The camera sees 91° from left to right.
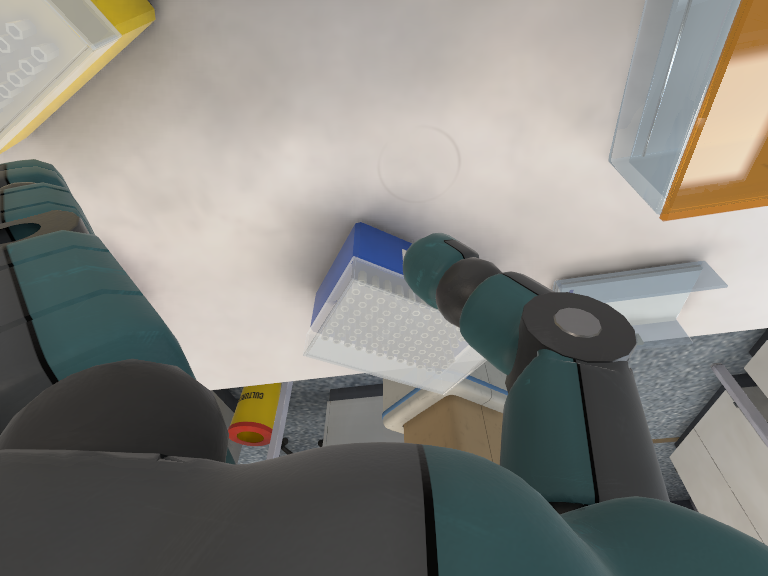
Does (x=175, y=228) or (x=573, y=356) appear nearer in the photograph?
(x=573, y=356)

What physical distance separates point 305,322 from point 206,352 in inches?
4.45

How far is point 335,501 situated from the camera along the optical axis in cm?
3.0

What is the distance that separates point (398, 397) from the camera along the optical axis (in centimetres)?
91.6

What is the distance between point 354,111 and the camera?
21.6 cm

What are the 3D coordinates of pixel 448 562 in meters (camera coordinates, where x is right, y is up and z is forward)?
(0.004, -0.018, 0.026)

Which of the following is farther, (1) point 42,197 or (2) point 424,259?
(2) point 424,259

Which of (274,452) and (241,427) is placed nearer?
(274,452)

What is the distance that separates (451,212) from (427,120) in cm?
6.6

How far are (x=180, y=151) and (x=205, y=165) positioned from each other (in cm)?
1.5

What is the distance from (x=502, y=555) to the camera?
0.026 metres

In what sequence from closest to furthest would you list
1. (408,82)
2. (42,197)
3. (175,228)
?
(42,197) → (408,82) → (175,228)

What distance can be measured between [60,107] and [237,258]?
5.13 inches

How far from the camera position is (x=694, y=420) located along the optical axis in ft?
7.882

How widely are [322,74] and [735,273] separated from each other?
0.346 meters

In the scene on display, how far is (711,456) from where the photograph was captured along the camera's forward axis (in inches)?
85.94

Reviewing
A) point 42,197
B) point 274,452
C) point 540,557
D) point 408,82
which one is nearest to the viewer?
point 540,557

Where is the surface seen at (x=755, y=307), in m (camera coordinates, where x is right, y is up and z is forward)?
(0.325, -0.017, 0.334)

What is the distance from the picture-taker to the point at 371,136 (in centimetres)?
22.6

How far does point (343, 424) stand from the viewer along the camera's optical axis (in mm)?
1952

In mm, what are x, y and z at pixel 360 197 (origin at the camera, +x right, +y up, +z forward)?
(-16, 60, 255)

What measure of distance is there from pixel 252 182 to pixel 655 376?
2447 millimetres

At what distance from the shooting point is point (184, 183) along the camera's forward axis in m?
0.247
